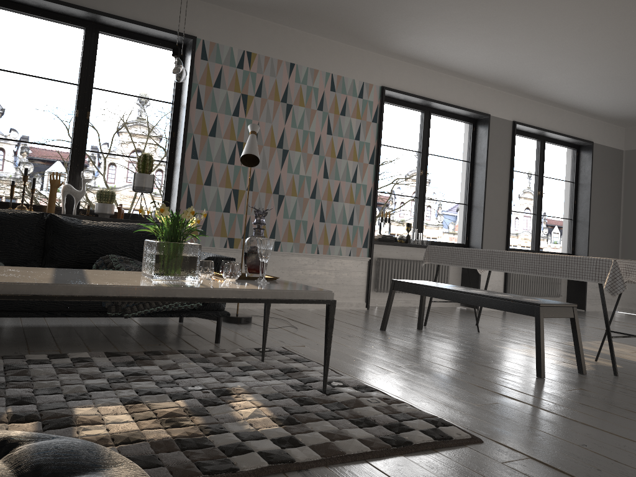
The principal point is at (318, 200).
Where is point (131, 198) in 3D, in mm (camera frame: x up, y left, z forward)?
(160, 11844, 34987)

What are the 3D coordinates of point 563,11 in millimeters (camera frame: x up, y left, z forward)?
(1725, -2230, 5002)

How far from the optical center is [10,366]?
8.70 ft

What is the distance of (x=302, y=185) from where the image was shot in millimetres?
5956

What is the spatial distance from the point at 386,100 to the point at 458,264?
2.62m

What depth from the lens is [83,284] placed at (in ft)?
6.86

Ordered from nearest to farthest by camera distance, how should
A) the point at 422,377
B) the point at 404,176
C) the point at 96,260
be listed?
the point at 422,377
the point at 96,260
the point at 404,176

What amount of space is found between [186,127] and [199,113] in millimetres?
213

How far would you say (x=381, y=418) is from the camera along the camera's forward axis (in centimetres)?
229

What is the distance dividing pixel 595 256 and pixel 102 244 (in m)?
7.57

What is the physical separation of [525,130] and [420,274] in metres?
2.81

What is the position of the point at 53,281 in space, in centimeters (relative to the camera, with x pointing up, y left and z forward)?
(-31, 101, 210)

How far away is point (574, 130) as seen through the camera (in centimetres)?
839

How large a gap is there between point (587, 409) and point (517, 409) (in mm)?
408

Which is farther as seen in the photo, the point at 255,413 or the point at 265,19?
the point at 265,19

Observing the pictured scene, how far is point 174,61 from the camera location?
2540 millimetres

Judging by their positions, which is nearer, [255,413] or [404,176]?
[255,413]

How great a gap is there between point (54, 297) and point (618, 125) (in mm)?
9173

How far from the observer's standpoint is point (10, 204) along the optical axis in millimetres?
4668

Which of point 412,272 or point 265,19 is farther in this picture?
point 412,272

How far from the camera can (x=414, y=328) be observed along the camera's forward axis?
5157 mm

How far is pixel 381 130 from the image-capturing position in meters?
6.46

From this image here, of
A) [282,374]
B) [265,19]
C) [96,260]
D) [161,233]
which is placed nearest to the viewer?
[161,233]
